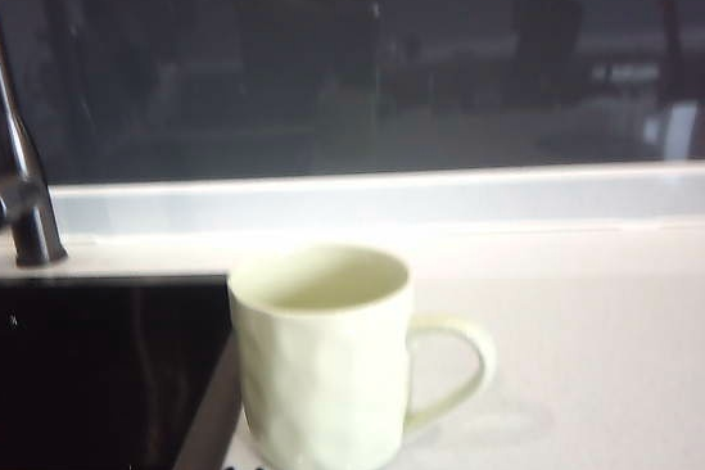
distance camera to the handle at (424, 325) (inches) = 10.3
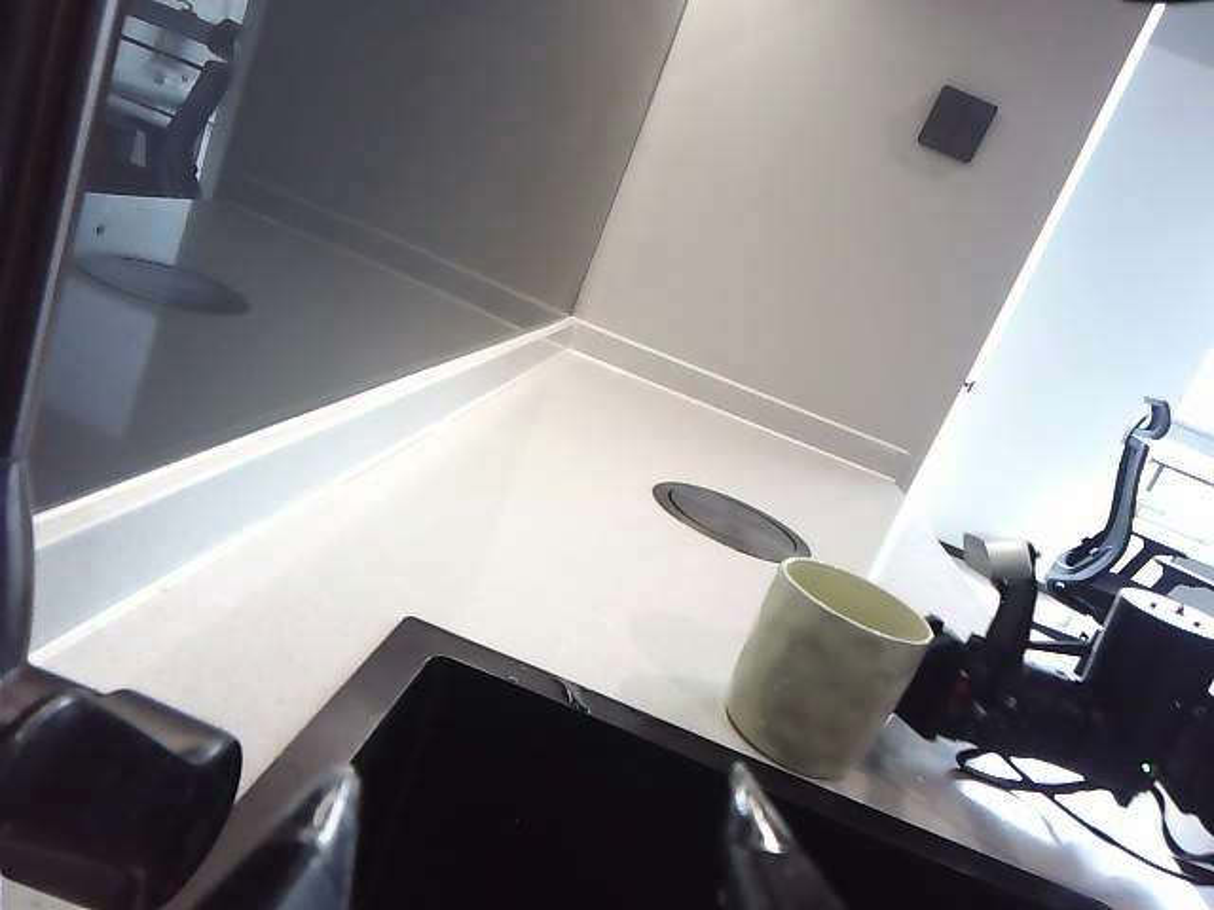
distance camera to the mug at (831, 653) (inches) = 17.5
